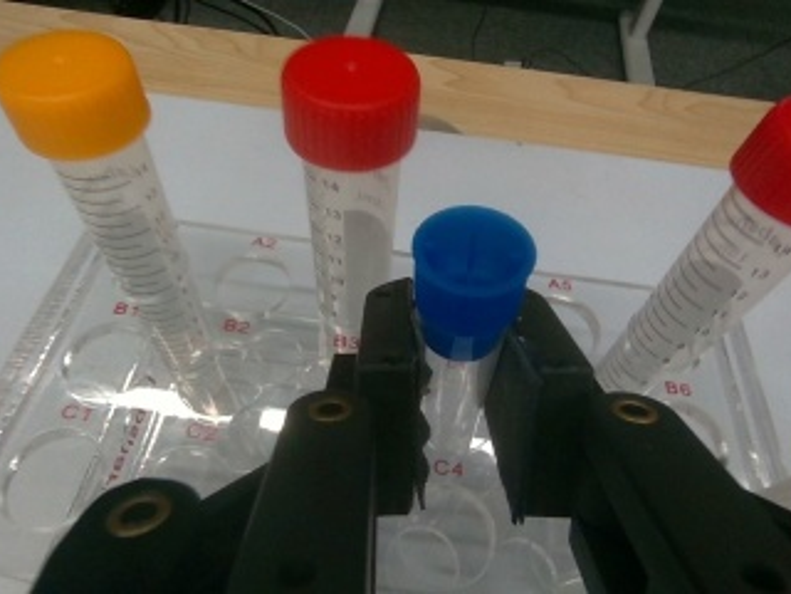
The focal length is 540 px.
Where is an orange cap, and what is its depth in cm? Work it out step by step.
Position in the image: (65, 80)
Edge pixels: (7, 115), (136, 72)
Size in pixels = √((136 − 7)² + (115 − 72)²) = 136 px
Actual size ≈ 2.0 cm
Depth = focal length × actual size ÷ size in pixels = 540 × 2.0 ÷ 136 = 7.9 cm
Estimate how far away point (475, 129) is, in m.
0.301
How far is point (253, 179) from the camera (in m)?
0.240
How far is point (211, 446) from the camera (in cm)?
10.1
